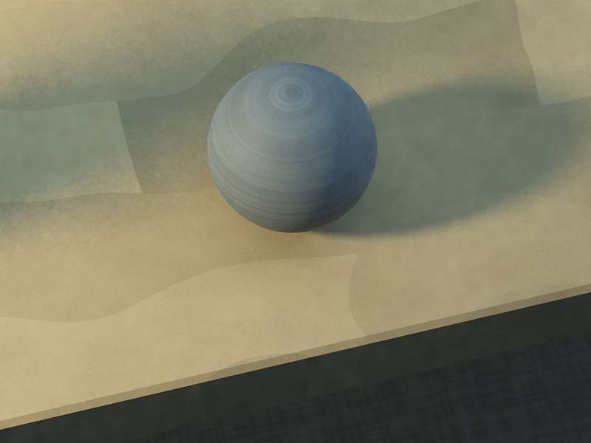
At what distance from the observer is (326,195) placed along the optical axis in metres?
0.556

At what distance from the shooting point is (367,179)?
568 millimetres

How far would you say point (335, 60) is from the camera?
0.637m

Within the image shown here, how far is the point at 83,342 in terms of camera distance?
0.567 m

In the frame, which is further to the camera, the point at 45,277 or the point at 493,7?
the point at 493,7

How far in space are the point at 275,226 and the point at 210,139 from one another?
0.036 meters

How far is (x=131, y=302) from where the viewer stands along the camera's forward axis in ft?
1.888

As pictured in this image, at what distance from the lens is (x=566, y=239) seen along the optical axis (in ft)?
1.927

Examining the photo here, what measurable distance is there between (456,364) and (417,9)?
78.3 centimetres

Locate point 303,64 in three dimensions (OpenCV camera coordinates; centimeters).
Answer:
(0.3, -5.2, 56.9)

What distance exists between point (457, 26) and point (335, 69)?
0.050m

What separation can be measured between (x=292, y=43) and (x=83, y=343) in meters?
0.147

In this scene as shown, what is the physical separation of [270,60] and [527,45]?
9.5cm

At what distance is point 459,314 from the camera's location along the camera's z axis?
1.872 ft

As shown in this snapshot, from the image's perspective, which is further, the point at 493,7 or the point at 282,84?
the point at 493,7

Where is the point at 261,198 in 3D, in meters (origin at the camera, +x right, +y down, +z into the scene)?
(-0.011, -0.007, 0.557)

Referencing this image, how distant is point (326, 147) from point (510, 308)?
0.084m

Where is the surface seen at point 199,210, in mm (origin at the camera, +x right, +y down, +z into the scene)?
(-33, -4, 597)

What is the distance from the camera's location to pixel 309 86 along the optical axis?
0.556 meters

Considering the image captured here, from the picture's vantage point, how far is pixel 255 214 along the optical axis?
0.564 metres
